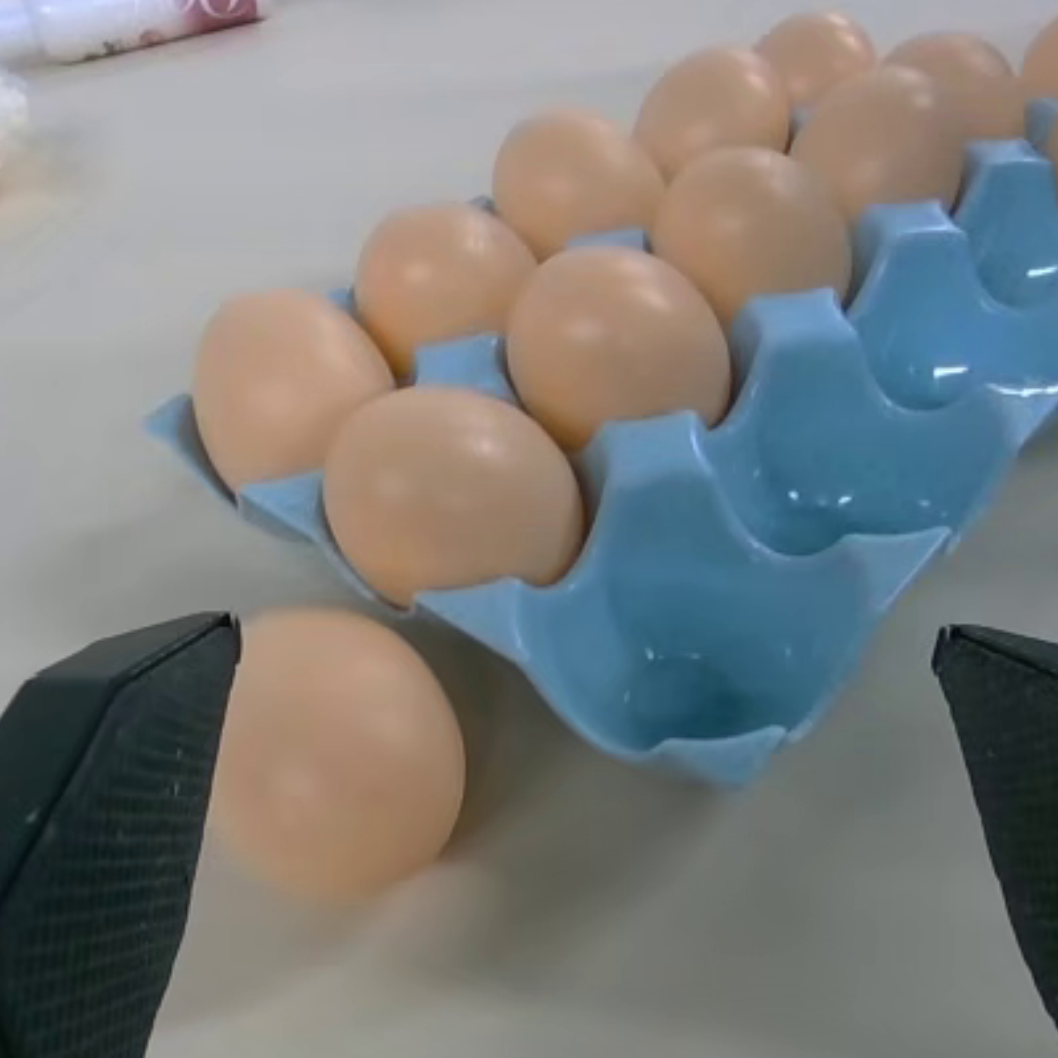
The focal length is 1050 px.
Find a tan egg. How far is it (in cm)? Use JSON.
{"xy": [612, 339], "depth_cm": 18.2}
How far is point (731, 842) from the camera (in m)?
0.151
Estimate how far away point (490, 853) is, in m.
0.156
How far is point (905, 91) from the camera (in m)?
0.236
